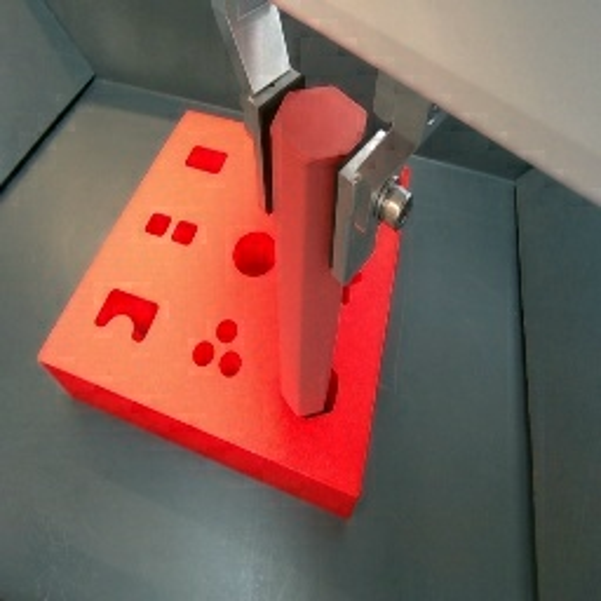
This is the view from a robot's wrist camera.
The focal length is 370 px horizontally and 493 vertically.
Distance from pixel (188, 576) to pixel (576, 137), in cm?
I get 26.4cm.
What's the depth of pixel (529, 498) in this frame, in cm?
Approximately 26.0cm.
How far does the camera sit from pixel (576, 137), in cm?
Around 6.1cm.
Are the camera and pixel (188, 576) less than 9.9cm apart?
Nope.
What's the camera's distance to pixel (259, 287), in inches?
11.0in from the camera.
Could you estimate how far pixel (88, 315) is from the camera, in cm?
I'd estimate 26.9cm.
